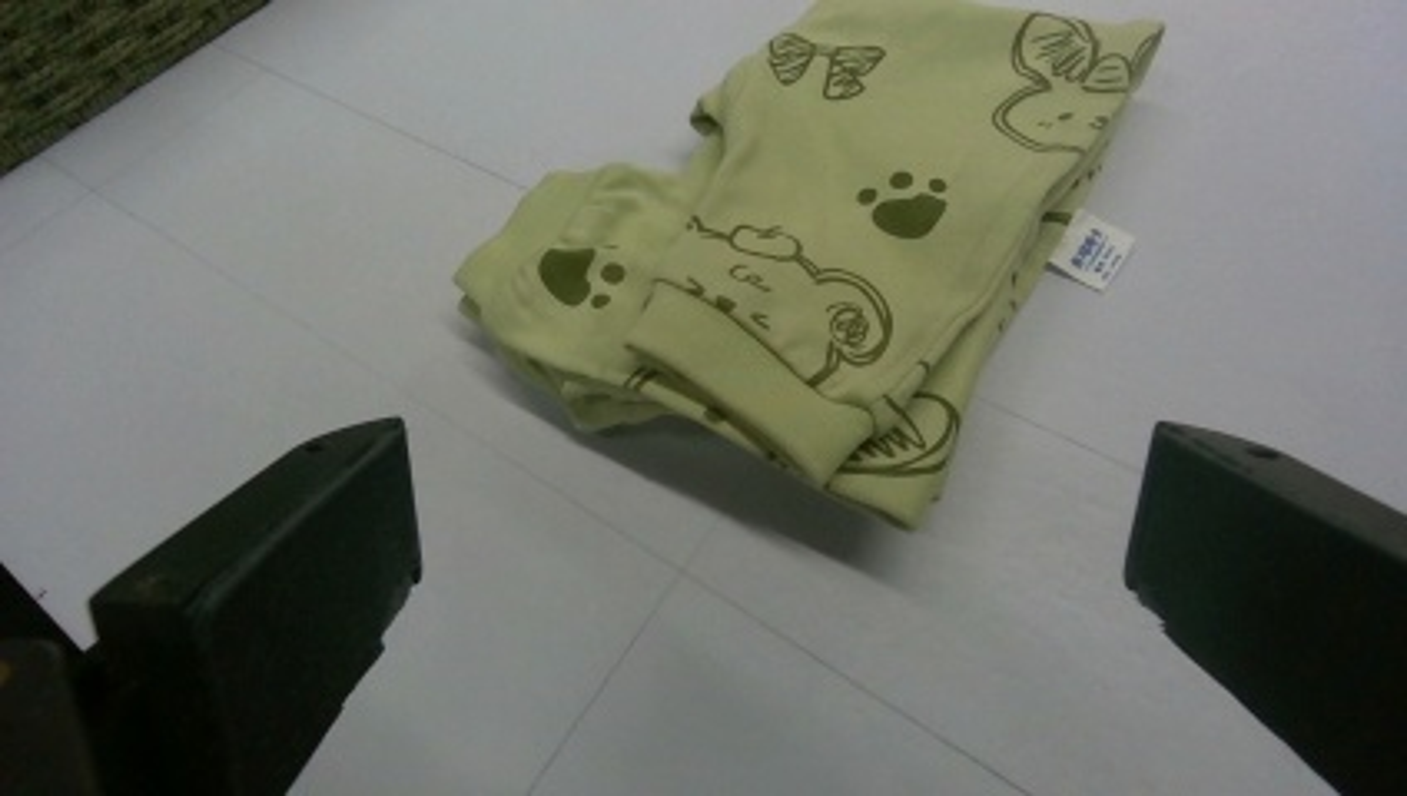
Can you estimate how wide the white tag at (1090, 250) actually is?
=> 2.0 cm
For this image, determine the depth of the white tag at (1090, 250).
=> 24.0 cm
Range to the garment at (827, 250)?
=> 21.8 cm
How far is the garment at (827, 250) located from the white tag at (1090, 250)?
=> 9.5 cm
